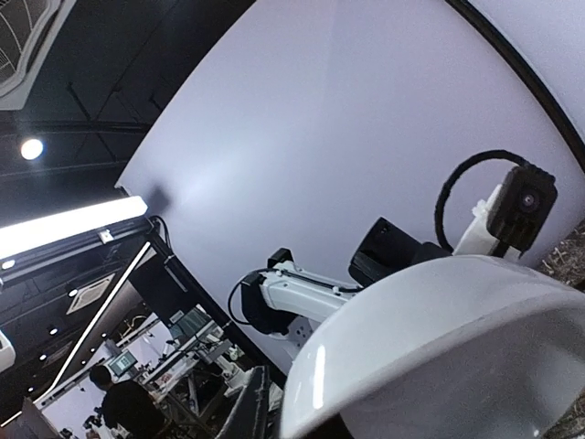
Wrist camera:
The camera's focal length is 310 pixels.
### Need the closer of the spot at (249,211) and the spot at (151,412) to the camera.
A. the spot at (249,211)
B. the spot at (151,412)
A. the spot at (249,211)

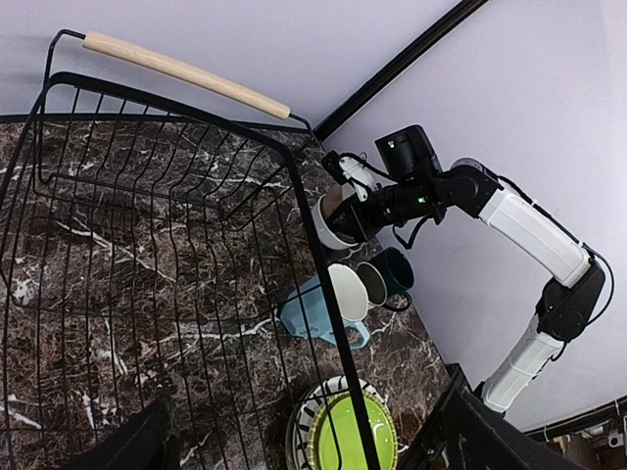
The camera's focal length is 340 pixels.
### Need the closer of the spot at (253,274) and the spot at (476,128) to the camera.
A. the spot at (476,128)
B. the spot at (253,274)
B. the spot at (253,274)

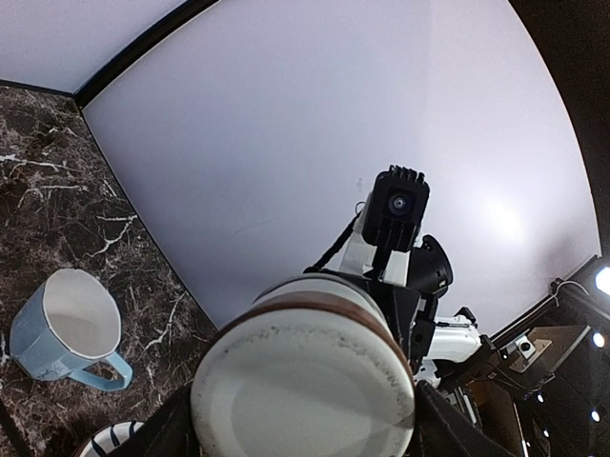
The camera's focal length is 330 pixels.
### Need the closer of the spot at (253,292) and the spot at (109,172) to the camera.
A. the spot at (109,172)
B. the spot at (253,292)
A. the spot at (109,172)

